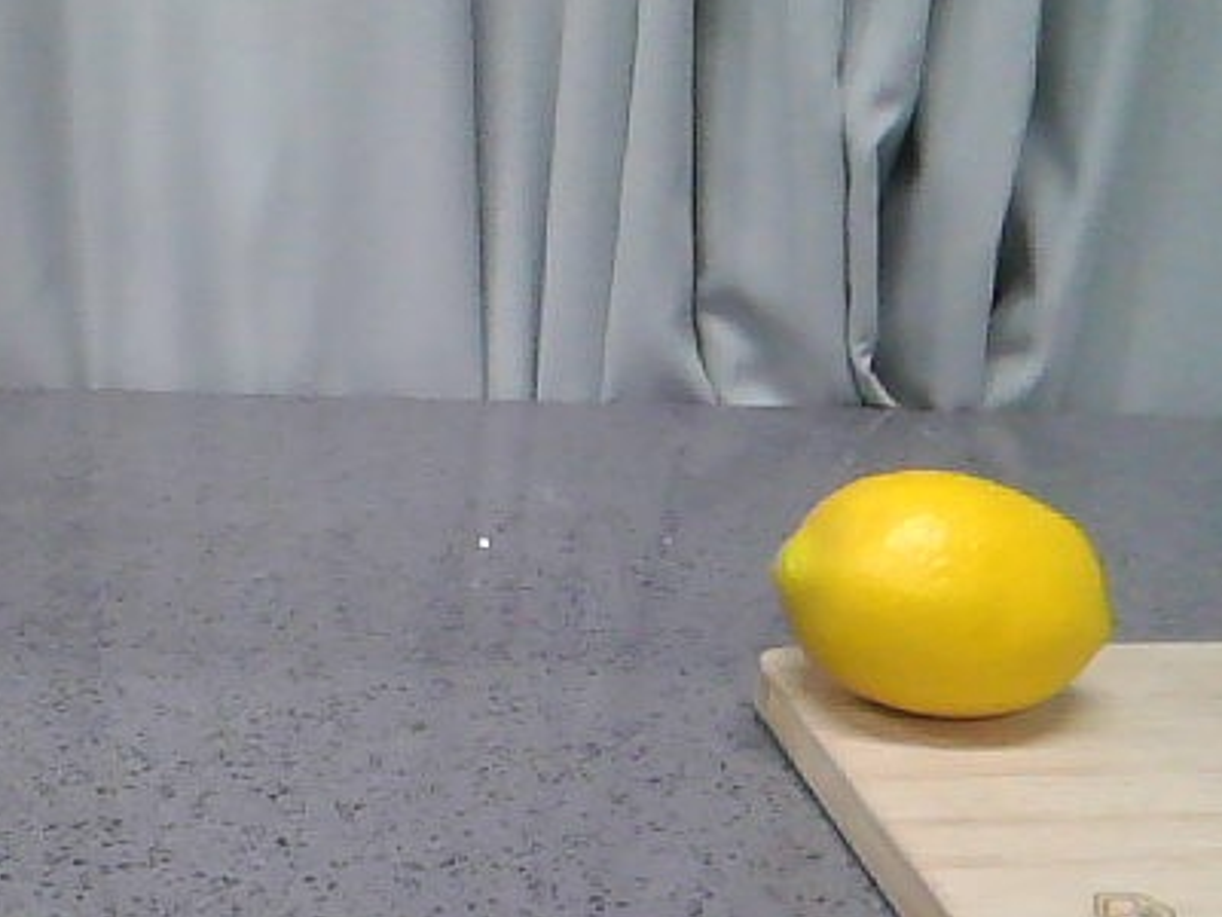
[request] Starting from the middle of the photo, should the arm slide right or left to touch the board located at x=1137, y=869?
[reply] Right.
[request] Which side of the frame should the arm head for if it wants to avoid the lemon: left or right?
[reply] Left.
